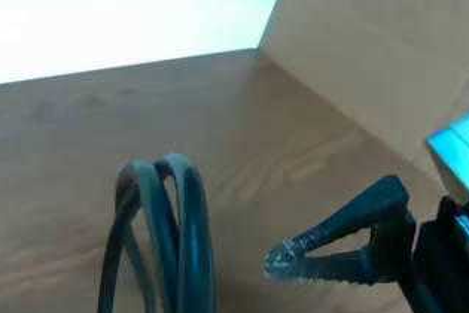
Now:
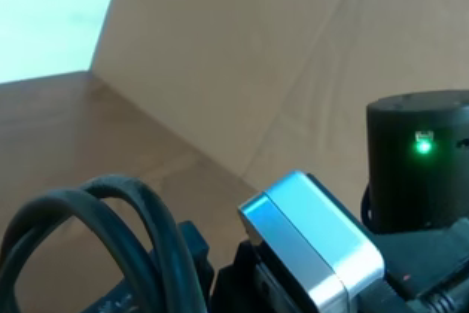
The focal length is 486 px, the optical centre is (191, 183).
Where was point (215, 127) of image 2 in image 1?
[386, 106]
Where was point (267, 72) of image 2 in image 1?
[452, 47]
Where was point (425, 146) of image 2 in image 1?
moved
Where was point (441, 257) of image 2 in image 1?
moved
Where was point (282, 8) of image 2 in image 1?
out of view
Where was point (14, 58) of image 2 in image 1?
[191, 36]
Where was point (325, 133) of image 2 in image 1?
out of view
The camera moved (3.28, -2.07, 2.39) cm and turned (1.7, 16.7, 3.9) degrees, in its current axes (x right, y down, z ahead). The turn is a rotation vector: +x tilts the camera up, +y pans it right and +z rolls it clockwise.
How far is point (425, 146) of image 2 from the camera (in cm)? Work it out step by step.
Match in image 1: it moved, so can't triangulate
Depth by eye: about 20.6 cm
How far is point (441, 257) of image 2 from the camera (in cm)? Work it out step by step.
Match in image 1: it moved, so can't triangulate
Depth by eye: about 13.5 cm
